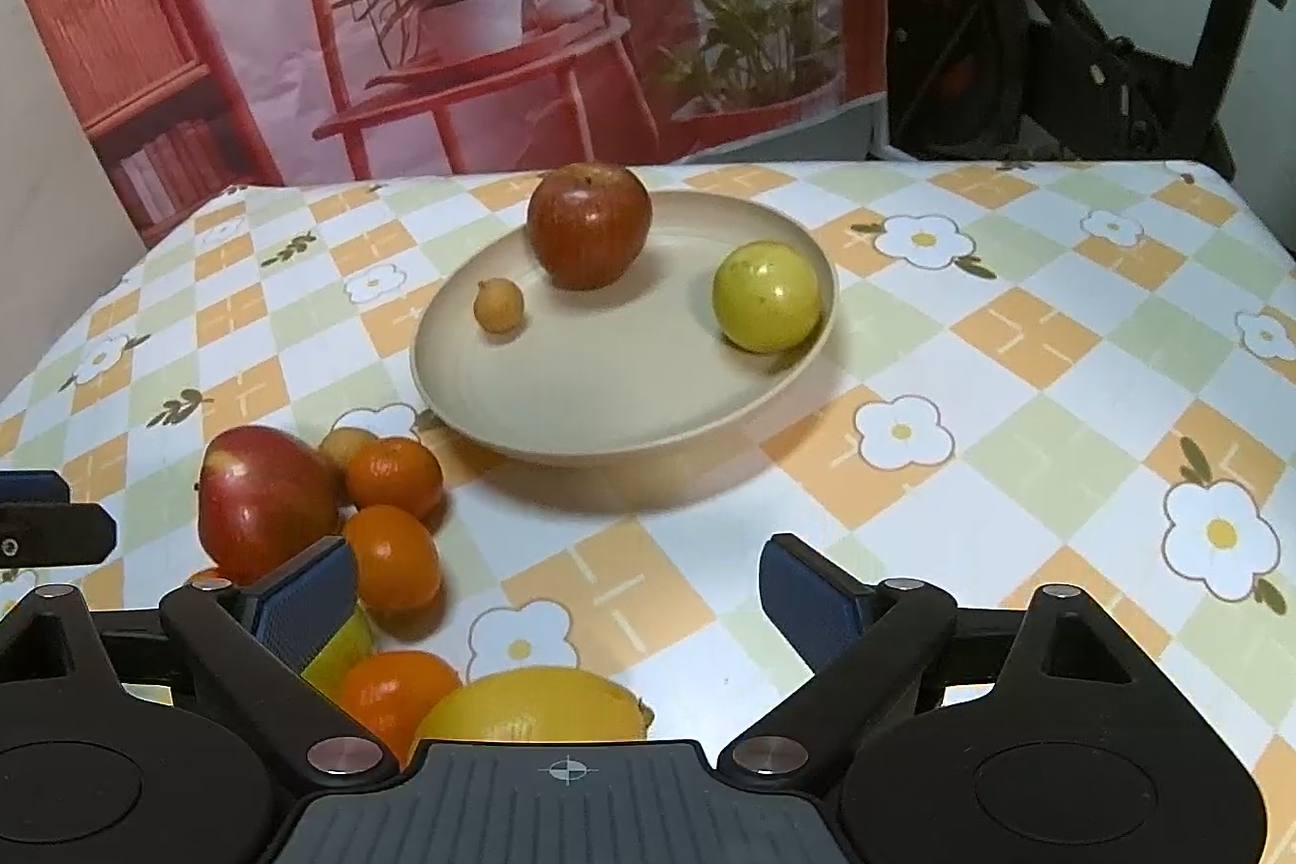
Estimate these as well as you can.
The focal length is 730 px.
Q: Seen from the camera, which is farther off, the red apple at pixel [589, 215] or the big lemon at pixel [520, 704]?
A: red apple
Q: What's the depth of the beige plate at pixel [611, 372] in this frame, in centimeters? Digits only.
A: 32.2
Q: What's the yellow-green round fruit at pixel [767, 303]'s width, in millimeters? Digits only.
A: 46
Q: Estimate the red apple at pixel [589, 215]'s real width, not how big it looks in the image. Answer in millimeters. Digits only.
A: 61
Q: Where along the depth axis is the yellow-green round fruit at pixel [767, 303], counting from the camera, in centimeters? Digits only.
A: 28.5
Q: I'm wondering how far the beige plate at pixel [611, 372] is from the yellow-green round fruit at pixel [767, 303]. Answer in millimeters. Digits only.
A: 77
